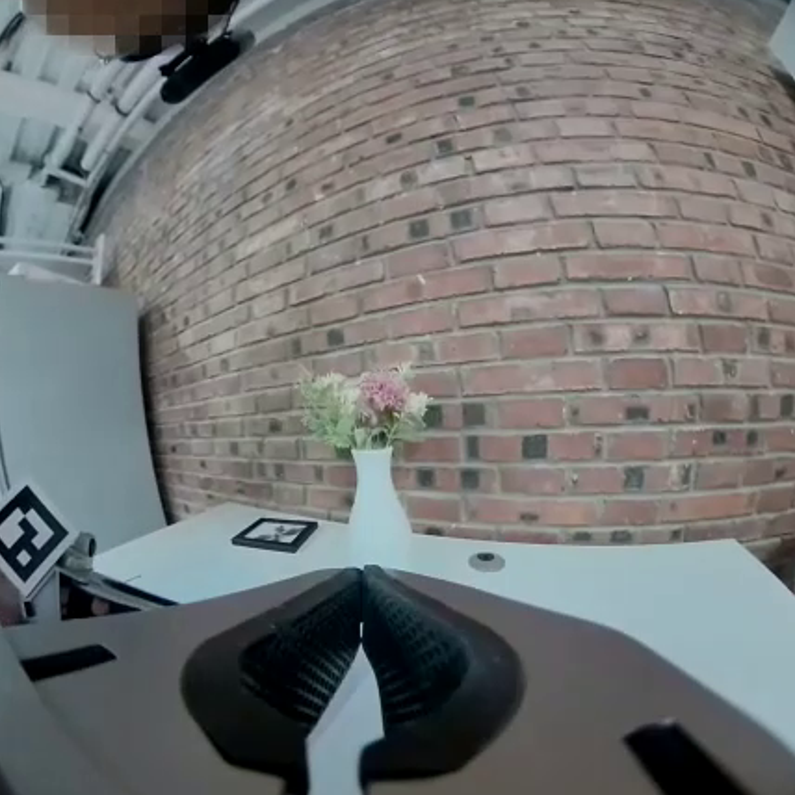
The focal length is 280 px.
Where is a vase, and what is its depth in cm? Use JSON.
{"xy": [379, 526], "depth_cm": 38.8}
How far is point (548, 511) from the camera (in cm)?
44.3
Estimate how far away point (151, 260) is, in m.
0.90
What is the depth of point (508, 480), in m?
0.47
